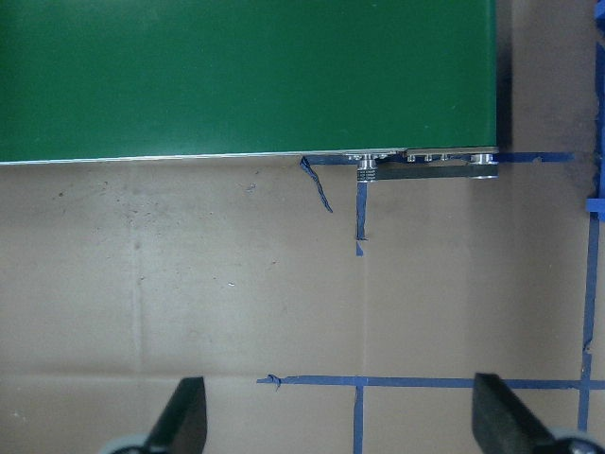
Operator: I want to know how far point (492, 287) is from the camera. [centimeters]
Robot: 46.3 cm.
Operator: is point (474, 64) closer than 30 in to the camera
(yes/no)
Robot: Yes.
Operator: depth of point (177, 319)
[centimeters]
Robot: 48.8 cm.
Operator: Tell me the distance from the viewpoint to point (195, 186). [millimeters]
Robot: 474 mm.
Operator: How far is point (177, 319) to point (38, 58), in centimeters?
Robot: 29.1 cm.
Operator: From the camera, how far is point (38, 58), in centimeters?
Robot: 40.5 cm.
